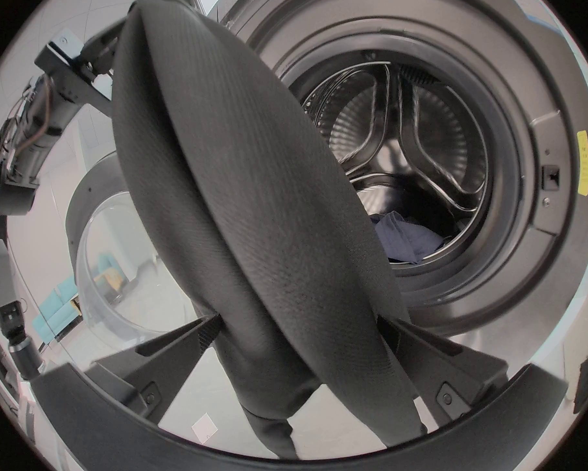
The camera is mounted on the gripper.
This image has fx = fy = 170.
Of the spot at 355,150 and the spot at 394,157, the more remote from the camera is the spot at 355,150.
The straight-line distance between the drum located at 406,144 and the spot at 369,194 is 16.7 centimetres.
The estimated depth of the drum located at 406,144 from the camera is 30.5 centimetres.
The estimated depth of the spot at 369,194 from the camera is 44.0 centimetres.
